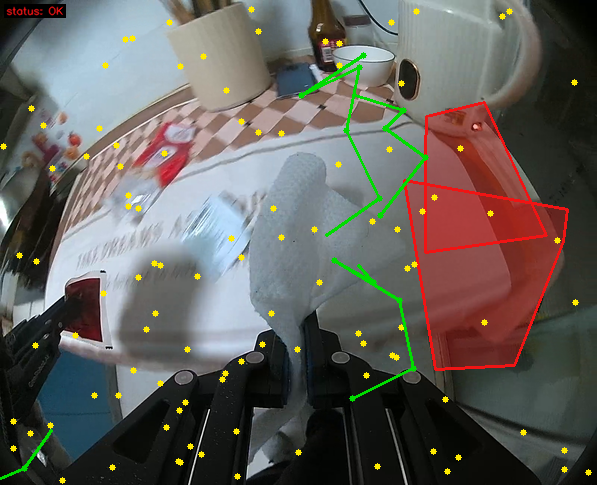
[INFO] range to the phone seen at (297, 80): 0.353 metres.
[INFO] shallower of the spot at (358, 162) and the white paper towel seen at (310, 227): The white paper towel seen at (310, 227).
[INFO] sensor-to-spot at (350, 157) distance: 0.257 metres.
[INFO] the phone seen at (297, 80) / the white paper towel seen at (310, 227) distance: 0.380 metres.
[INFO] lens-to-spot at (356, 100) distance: 0.305 metres.
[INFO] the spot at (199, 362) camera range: 0.200 metres.
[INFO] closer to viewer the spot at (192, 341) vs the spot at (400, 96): The spot at (192, 341).
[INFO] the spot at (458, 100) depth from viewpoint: 0.199 metres.
